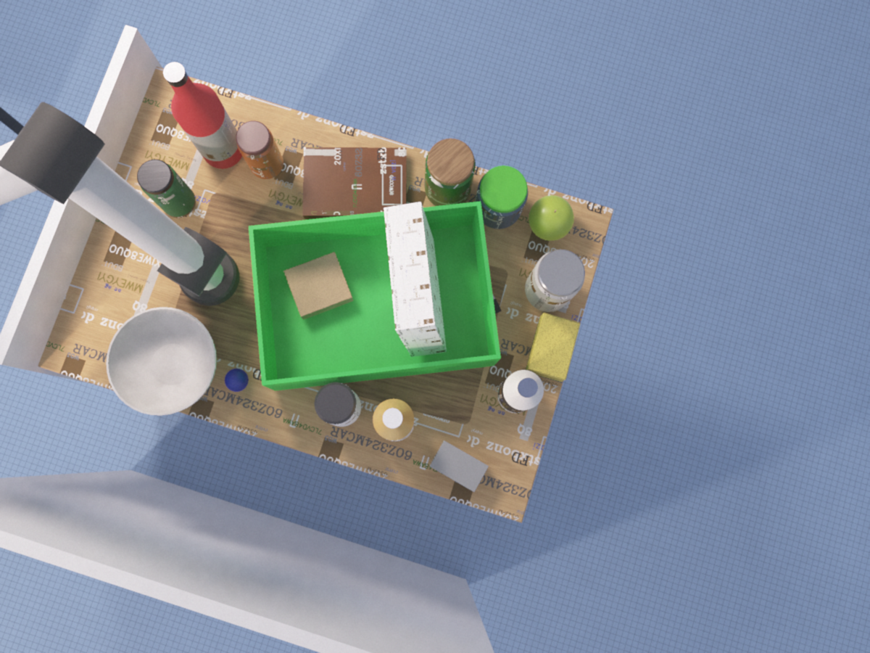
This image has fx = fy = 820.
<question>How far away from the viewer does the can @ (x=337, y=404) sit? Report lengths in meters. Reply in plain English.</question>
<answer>I'd estimate 1.29 m.</answer>
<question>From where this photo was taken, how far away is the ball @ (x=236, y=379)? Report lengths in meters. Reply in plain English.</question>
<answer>I'd estimate 1.38 m.</answer>
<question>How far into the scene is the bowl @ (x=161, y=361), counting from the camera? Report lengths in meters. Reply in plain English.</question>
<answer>Roughly 1.42 m.</answer>
